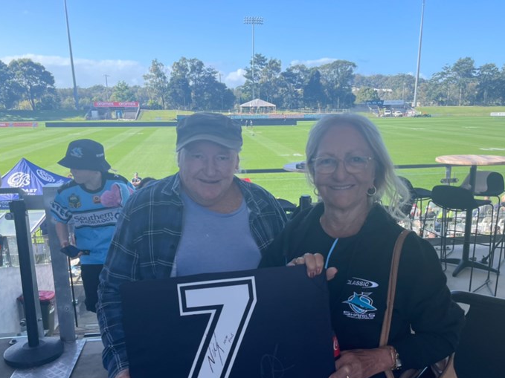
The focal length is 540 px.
the point at [348, 180] distance from lens: 4 ft
viewer distance to the woman's eyeglasses: 4 ft
direct distance the man in grey cap at [184, 230]–the handbag strap at [390, 311]: 2 ft
distance camera to the handbag strap at [390, 311]: 4 ft
the point at [241, 341] camera range: 4 ft
excess range of the man in grey cap at [184, 230] relative to the point at [139, 332]: 1 ft
